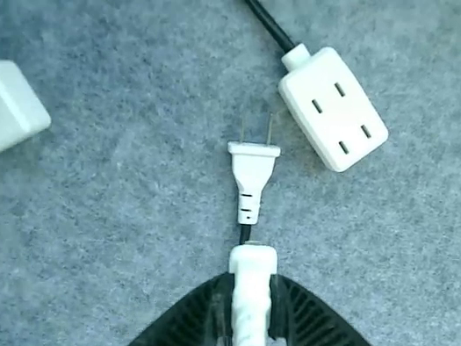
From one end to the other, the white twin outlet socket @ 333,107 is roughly 2in.
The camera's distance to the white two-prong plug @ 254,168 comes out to 7in.
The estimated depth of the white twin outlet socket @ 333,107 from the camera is 7in.
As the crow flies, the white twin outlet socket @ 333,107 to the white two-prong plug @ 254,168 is 2in.
